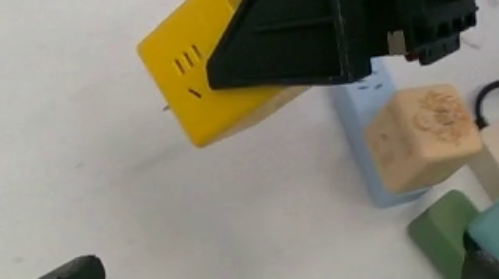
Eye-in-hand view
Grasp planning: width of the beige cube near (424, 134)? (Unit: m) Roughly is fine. Around 0.07 metres across.
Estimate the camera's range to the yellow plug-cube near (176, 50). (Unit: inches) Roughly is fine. 11 inches from the camera.
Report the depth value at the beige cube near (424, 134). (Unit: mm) Somewhere near 406 millimetres.
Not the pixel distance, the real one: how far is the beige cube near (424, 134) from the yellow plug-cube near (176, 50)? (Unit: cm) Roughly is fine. About 19 centimetres apart.
